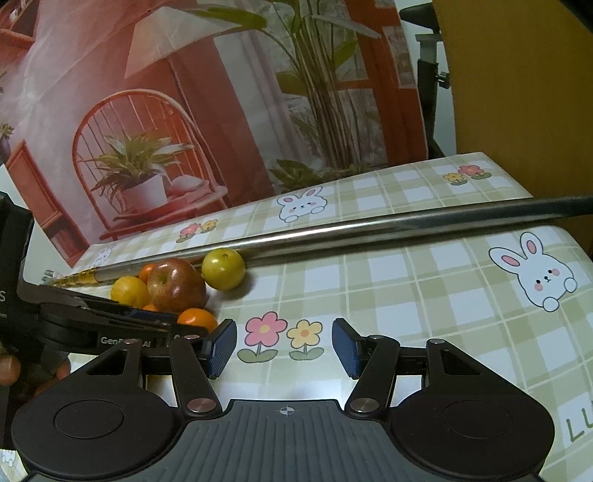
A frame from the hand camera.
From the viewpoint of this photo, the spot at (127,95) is 486 mm away.
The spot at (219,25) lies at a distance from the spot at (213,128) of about 244 mm.
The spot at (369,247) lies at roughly 282 mm from the camera.
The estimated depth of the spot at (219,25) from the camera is 402 mm.
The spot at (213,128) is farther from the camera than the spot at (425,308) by 356 mm.
